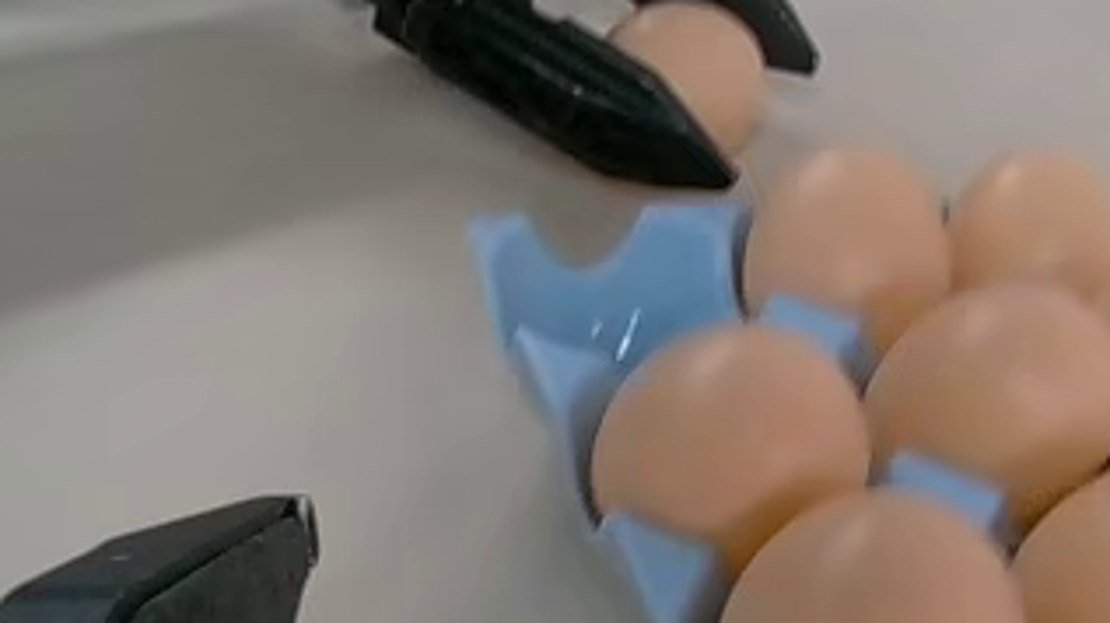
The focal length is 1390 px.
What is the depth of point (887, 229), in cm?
26.7
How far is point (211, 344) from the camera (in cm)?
27.8
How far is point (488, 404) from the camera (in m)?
0.28
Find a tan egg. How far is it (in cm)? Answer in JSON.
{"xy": [1003, 386], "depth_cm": 23.4}
